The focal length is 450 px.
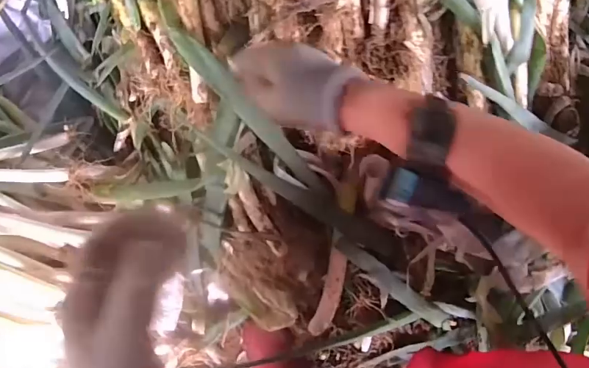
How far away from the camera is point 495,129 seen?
12.81 inches

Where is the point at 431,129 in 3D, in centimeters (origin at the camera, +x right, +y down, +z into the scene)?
(10.8, -4.2, 34.2)

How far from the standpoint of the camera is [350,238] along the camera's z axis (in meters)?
0.64

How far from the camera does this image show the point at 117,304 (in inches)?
8.57

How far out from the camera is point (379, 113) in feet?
1.17

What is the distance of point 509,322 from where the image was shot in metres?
0.63

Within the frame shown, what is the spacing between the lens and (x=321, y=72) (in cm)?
39.2

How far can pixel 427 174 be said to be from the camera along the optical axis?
0.35 m

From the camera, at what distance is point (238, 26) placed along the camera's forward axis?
0.57 meters

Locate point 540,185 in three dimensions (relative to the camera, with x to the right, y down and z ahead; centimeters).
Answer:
(18.8, 0.3, 30.8)

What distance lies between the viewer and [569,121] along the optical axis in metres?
0.65
